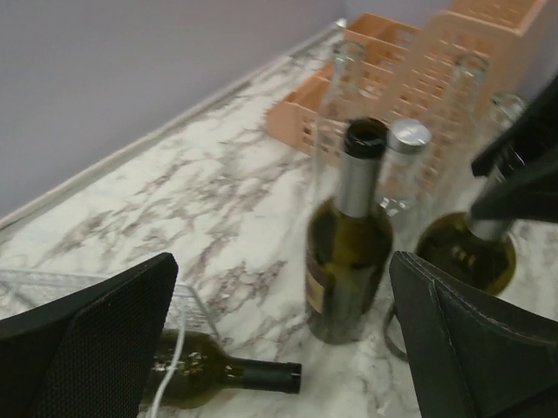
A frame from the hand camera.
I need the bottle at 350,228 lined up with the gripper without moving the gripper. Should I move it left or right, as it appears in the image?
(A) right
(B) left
B
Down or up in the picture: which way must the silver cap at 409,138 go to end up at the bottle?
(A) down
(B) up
A
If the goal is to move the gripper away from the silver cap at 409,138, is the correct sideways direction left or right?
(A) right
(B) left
B
